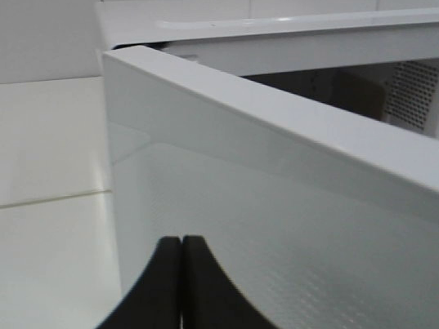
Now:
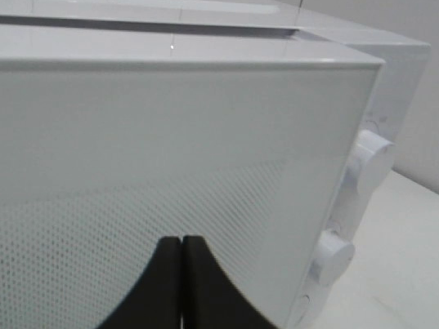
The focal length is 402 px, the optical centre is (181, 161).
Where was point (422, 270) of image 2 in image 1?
out of view
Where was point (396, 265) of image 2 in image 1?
out of view
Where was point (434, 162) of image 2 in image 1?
out of view
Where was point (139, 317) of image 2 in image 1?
on the gripper
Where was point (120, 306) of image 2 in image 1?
on the gripper
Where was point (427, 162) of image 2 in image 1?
out of view
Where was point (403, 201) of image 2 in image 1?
out of view
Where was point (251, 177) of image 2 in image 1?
out of view
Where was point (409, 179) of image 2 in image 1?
out of view
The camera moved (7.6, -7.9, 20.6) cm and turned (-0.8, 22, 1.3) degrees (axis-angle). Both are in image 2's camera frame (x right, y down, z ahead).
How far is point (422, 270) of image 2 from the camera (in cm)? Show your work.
In image 1: out of view, so can't triangulate
Depth by eye ≈ 43.0 cm
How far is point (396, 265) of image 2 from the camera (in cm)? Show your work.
In image 1: out of view, so can't triangulate
Depth by eye ≈ 43.2 cm
